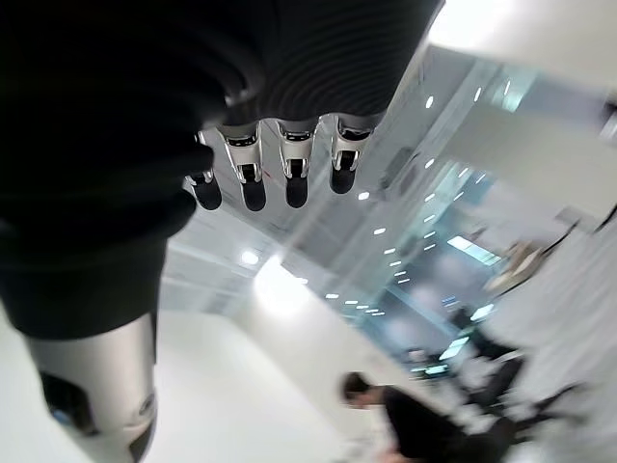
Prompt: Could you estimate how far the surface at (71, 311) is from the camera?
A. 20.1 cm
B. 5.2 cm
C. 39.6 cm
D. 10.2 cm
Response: B.

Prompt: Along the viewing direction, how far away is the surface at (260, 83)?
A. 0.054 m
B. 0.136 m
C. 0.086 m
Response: A.

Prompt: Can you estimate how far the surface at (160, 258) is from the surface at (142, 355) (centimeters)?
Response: 2.2 cm.

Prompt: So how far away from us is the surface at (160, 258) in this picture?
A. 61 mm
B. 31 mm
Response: A.

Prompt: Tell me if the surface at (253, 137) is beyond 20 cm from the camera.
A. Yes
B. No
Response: B.

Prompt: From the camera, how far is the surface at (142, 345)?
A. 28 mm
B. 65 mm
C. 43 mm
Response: B.

